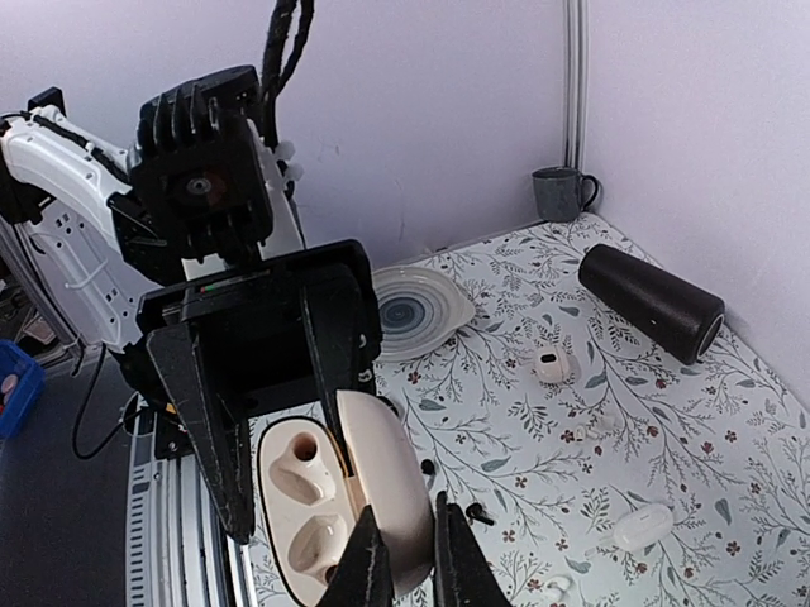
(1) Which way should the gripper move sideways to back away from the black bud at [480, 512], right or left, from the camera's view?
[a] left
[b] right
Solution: a
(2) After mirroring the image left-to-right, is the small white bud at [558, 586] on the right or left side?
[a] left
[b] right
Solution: a
